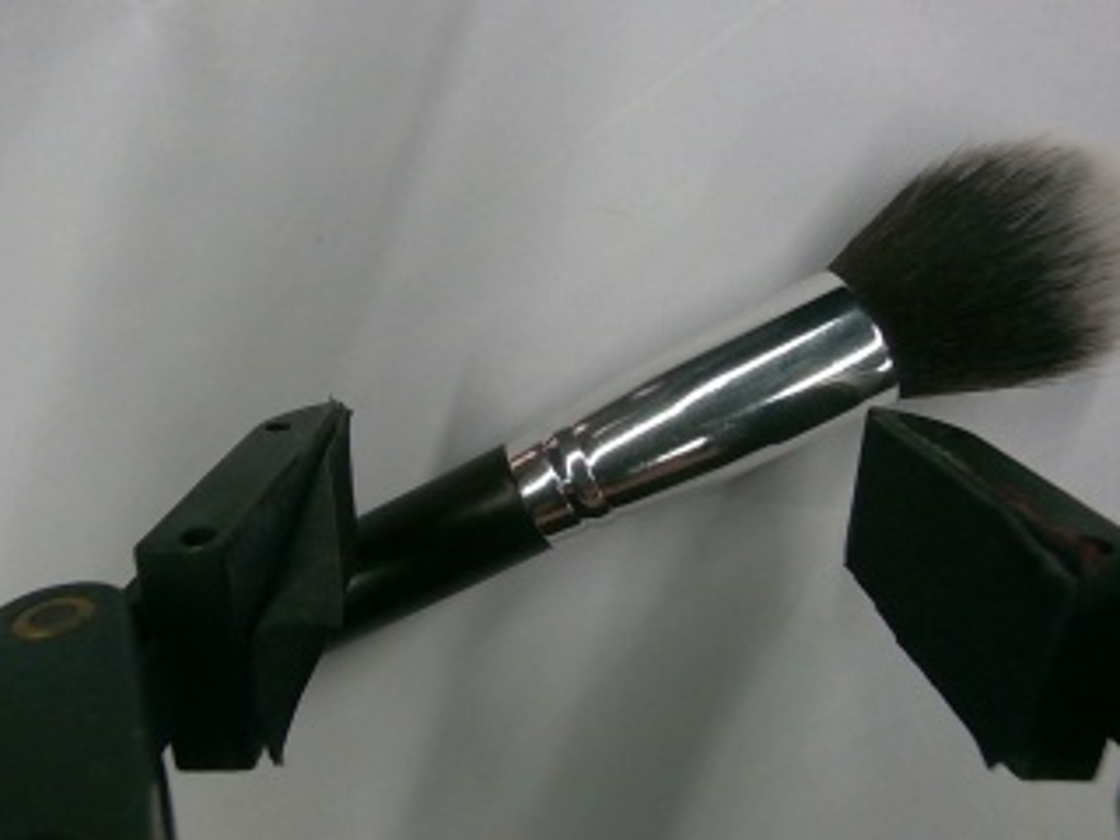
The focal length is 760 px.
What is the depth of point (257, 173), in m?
0.12
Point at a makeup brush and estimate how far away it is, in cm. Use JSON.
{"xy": [974, 295], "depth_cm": 9.2}
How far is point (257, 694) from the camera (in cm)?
6.8
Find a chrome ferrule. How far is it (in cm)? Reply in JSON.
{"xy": [789, 372], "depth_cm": 9.7}
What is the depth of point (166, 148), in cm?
12.0
